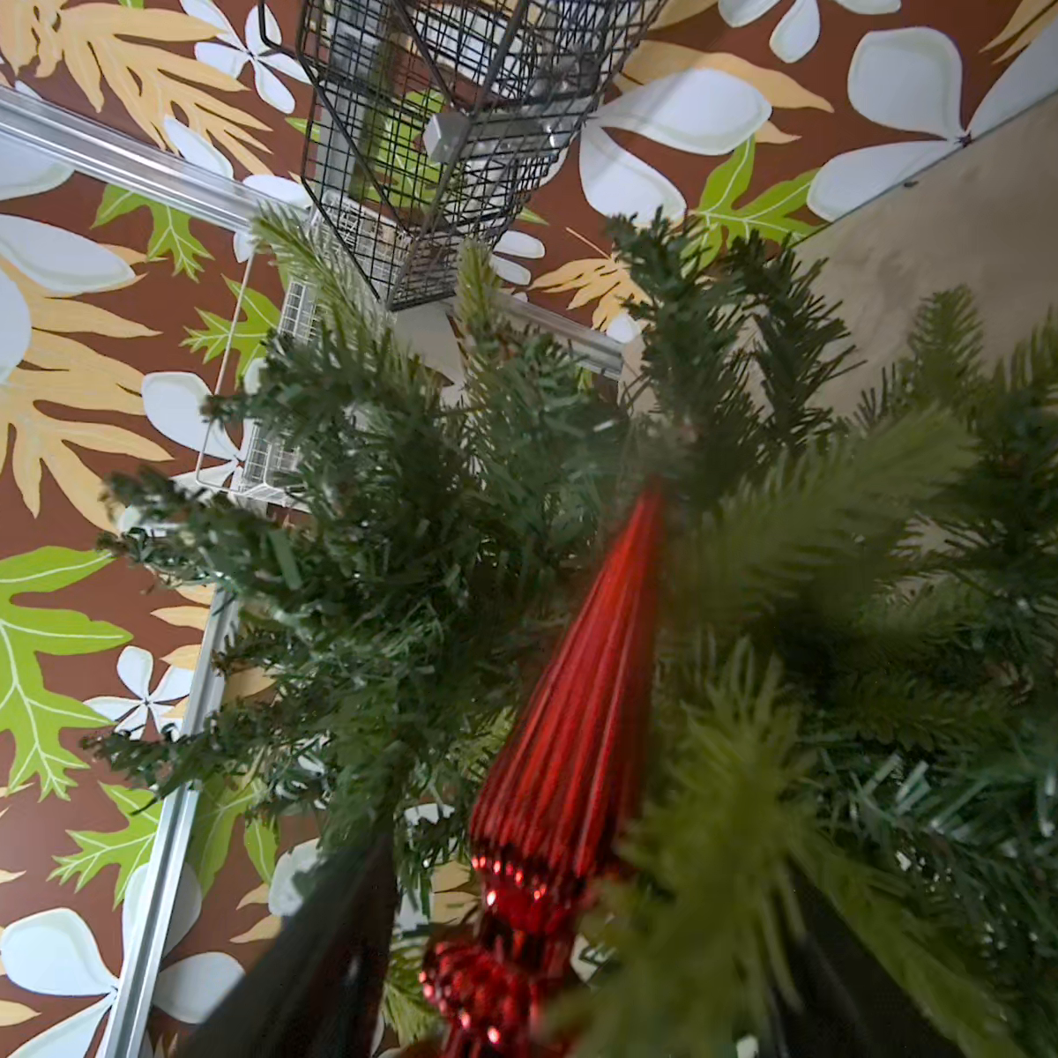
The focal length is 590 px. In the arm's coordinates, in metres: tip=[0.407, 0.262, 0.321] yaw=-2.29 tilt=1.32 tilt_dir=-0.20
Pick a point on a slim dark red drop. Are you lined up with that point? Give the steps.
Slim dark red drop: pixel (577, 733)
Where the gripper would land if it went straight down: (563, 865)
Error right in the picture ≈ 0.005 m
Error up in the picture ≈ 0.018 m
Picture right, in the arm's axes = (cos(yaw), sin(yaw)) = (cos(-2.29), sin(-2.29)) = (-0.659, -0.752)
Picture up, in the arm's axes = (-sin(yaw), cos(yaw)) = (0.752, -0.659)
Move = error right × picture right + error up × picture up = 0.005 × (-0.659, -0.752) + 0.018 × (0.752, -0.659) = (0.010, -0.016) m
Target = tip + move = (0.407, 0.262) + (0.010, -0.016) = (0.417, 0.246) m
Distance to move = √(0.010² + (-0.016)²) = 0.019 m
Lined up (within 0.02 m)? 0.019 < 0.02, so yes
